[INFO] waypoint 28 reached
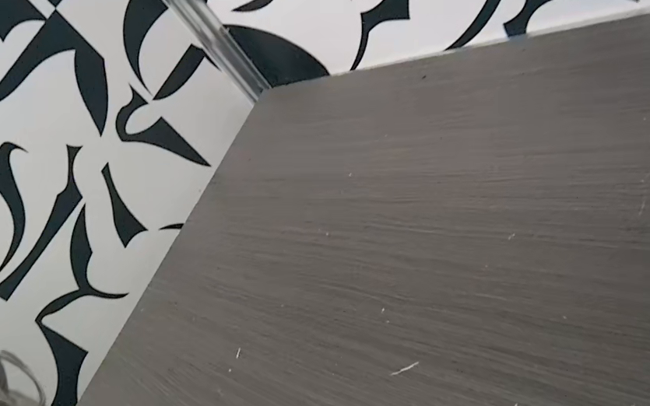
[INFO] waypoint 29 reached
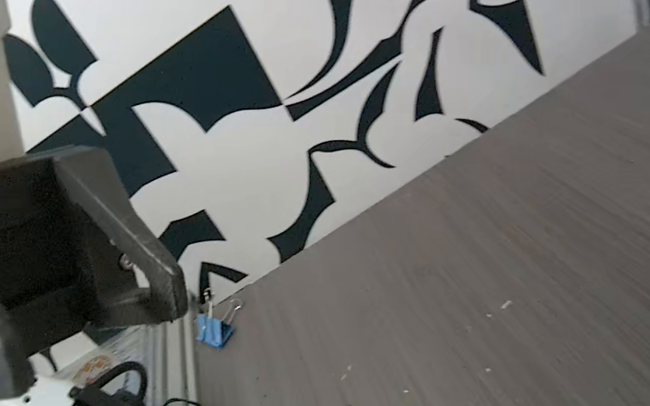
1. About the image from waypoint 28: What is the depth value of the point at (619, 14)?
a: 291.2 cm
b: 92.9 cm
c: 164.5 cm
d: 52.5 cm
d
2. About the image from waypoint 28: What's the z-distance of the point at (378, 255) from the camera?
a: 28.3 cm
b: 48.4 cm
b
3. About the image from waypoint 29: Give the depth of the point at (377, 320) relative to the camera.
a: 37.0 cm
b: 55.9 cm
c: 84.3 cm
b
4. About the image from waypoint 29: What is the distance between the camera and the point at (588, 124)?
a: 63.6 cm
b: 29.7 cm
a
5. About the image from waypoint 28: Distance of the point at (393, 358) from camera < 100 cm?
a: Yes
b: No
a
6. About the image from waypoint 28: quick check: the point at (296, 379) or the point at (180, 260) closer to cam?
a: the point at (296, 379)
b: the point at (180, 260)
a
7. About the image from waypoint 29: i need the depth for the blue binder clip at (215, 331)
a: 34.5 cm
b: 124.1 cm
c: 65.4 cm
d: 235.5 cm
c
